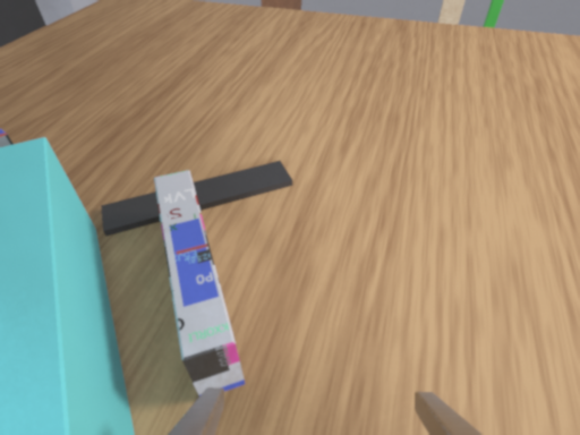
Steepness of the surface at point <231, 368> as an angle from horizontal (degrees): 90
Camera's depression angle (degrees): 45
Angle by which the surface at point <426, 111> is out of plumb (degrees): 90
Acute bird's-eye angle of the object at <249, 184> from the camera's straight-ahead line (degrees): 68
